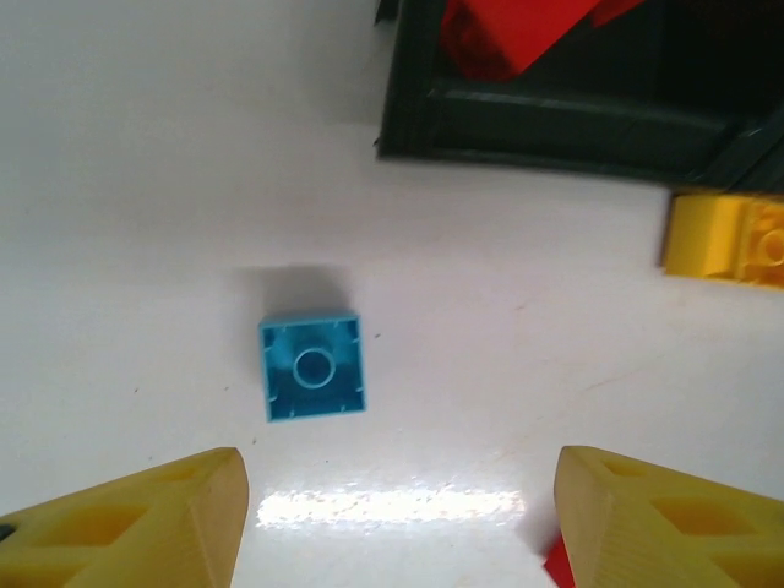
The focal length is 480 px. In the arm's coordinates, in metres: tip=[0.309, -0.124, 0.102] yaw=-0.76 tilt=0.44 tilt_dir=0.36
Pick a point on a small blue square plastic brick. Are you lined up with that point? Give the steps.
Small blue square plastic brick: pixel (312, 368)
Going straight down, the gripper lands at: (361, 391)
Offset right in the picture ≈ -0.015 m
Offset up in the picture ≈ 0.008 m
Picture right, in the arm's axes = (cos(yaw), sin(yaw)) = (cos(-0.76), sin(-0.76)) = (0.725, -0.689)
Picture up, in the arm's axes = (-sin(yaw), cos(yaw)) = (0.689, 0.725)
Move = offset right · picture right + offset up · picture up = -0.015 · (0.725, -0.689) + 0.008 · (0.689, 0.725) = (-0.005, 0.016) m
Target = tip + move = (0.309, -0.124) + (-0.005, 0.016) = (0.304, -0.108) m
Length of the move = √((-0.005)² + 0.016²) = 0.017 m
Lined up (within 0.02 m)? 0.017 < 0.02, so yes
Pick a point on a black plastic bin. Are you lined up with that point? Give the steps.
Black plastic bin: pixel (551, 116)
Going straight down, the gripper lands at: (361, 391)
Offset right in the picture ≈ 0.054 m
Offset up in the picture ≈ 0.083 m
Picture right, in the arm's axes = (cos(yaw), sin(yaw)) = (cos(-0.76), sin(-0.76)) = (0.725, -0.689)
Picture up, in the arm's axes = (-sin(yaw), cos(yaw)) = (0.689, 0.725)
Move = offset right · picture right + offset up · picture up = 0.054 · (0.725, -0.689) + 0.083 · (0.689, 0.725) = (0.096, 0.023) m
Target = tip + move = (0.309, -0.124) + (0.096, 0.023) = (0.405, -0.101) m
Length of the move = √(0.096² + 0.023²) = 0.099 m
Lined up (within 0.02 m)? 0.099 ≥ 0.02, so no
